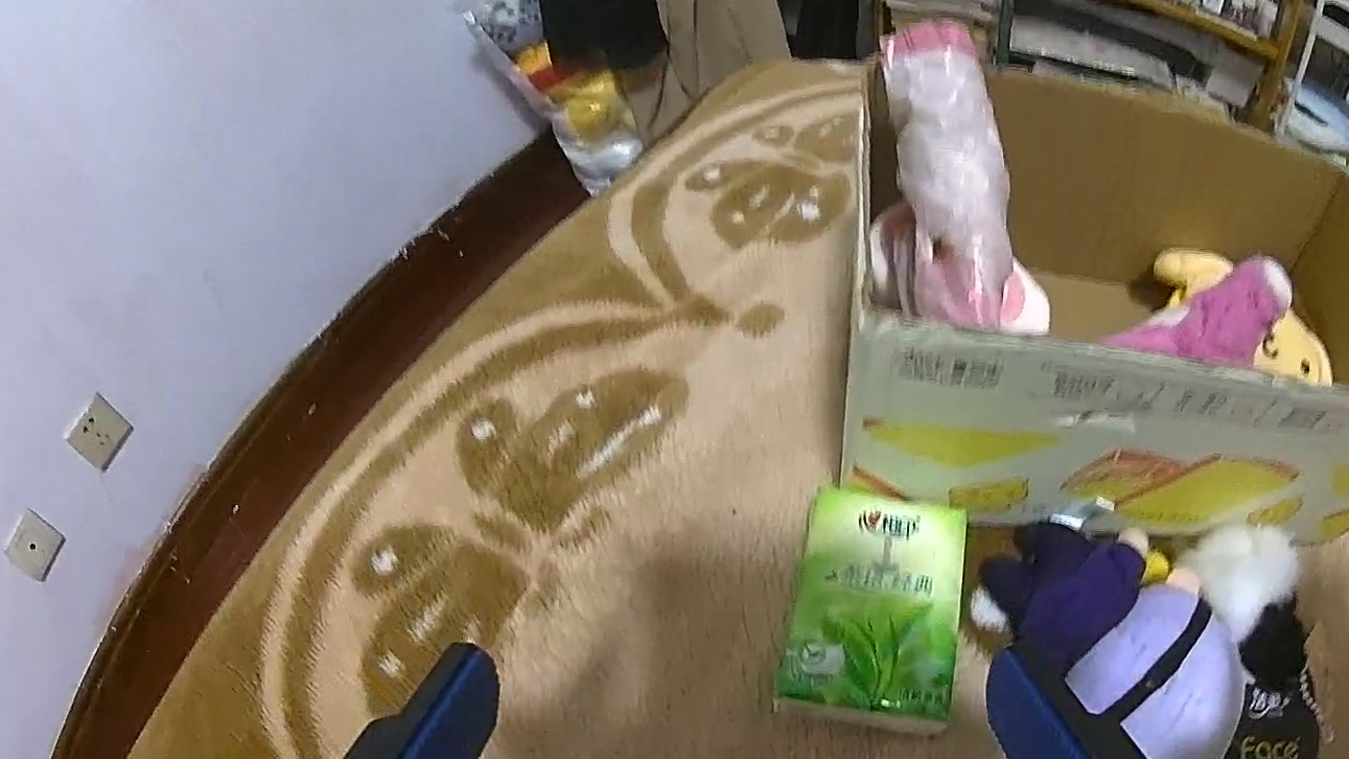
Would cropping away the left half of this picture keep the green packet @ column 877, row 607 in view?
A. no
B. yes
B
I want a half-size crop that excludes the green packet @ column 877, row 607. Which half do I discard, left or right?
A. left
B. right
B
